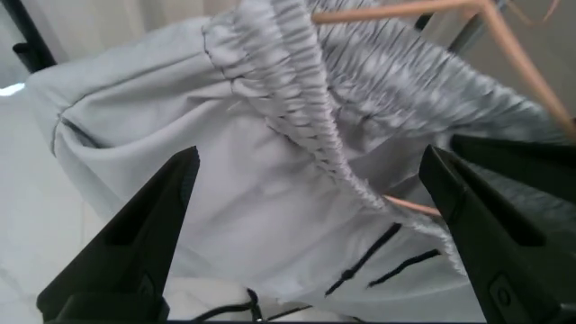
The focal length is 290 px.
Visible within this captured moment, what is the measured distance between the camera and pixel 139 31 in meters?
1.143

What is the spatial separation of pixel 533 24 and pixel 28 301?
6.842 feet

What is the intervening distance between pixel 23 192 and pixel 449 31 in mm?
2074

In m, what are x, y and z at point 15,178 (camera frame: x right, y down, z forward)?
(-0.968, 0.045, 1.037)

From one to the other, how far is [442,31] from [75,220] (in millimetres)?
1914

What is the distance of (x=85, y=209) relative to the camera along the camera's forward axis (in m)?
1.032

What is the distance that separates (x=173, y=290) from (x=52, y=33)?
1.028 meters

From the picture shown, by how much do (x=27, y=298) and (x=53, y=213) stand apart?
26.7 centimetres

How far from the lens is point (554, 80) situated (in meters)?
1.167

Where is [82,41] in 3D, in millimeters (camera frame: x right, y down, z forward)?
(-796, -485, 1128)

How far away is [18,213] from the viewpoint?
0.983 meters

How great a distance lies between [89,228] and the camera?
100.5 centimetres

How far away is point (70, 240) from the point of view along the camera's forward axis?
0.974m

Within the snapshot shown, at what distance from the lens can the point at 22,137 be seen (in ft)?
3.660

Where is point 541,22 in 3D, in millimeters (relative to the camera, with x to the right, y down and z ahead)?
(1042, -586, 1186)

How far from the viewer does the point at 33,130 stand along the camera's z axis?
1136 mm

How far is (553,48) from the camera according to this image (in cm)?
116.0

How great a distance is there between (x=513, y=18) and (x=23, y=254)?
2086mm
